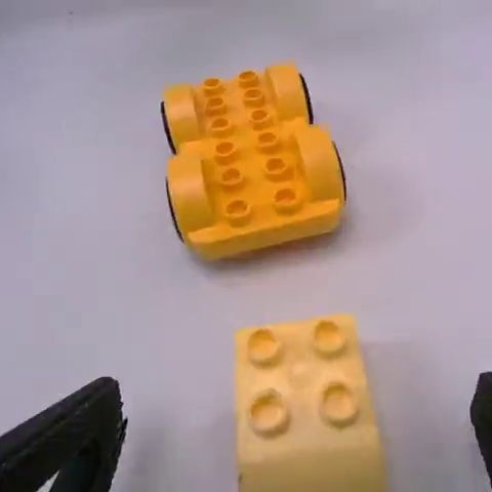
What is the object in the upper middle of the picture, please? It is a yellow toy vehicle base with wheels and studs on top.
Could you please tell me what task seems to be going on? The gripper seems to be picking up or moving a toy brick, perhaps to put it on the wheeled base.
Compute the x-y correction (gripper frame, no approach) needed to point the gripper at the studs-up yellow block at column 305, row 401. Right 0.2 cm / down 0.2 cm
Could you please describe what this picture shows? A yellow toy brick with four studs sits between dark gripper fingers on a pale surface, with a yellow wheeled toy base with studs on top lying beyond it.
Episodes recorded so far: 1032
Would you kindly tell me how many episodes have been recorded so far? So far, 1032 episodes have been recorded.
